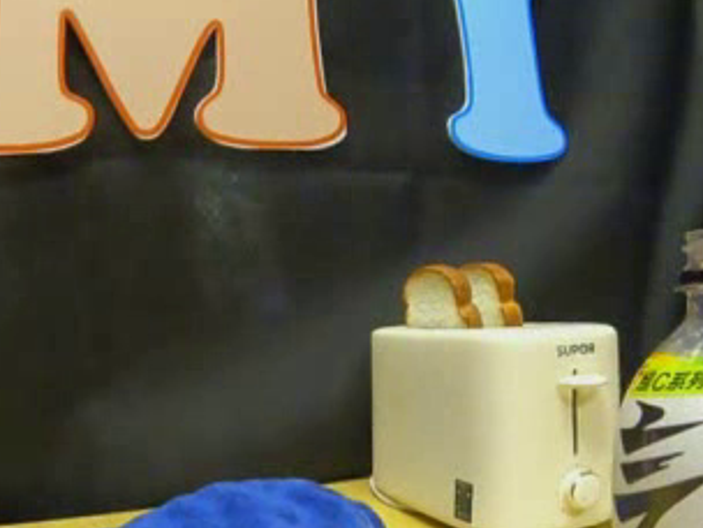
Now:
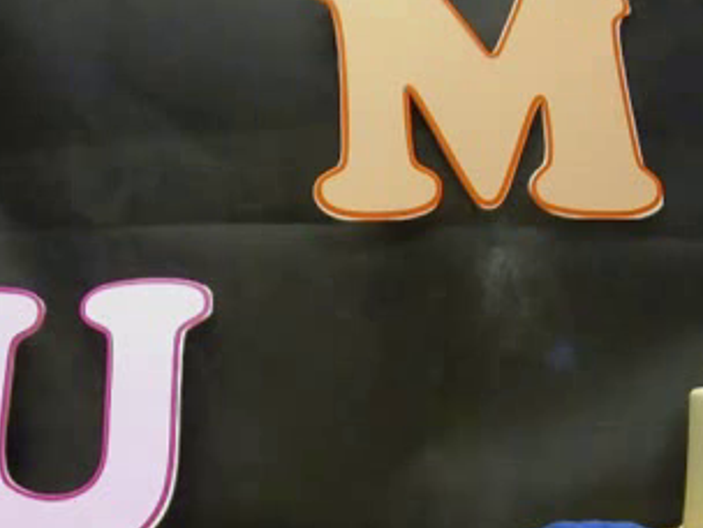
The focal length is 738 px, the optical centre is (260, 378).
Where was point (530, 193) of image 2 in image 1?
[195, 122]
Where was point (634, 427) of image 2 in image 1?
[312, 371]
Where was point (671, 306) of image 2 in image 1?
[353, 243]
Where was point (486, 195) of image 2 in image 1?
[145, 125]
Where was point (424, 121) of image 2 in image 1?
[80, 46]
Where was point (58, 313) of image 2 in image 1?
out of view
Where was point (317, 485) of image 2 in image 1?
out of view
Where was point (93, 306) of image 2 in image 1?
out of view
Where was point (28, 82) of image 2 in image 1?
out of view
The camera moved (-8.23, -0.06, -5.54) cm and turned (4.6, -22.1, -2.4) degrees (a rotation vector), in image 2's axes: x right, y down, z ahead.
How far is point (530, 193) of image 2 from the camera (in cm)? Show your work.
In image 1: (195, 122)
Lens distortion: too large to triangulate
Depth by eye ≈ 78.3 cm
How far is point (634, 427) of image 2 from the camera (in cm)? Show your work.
In image 1: (312, 371)
Lens distortion: too large to triangulate
Depth by eye ≈ 79.6 cm
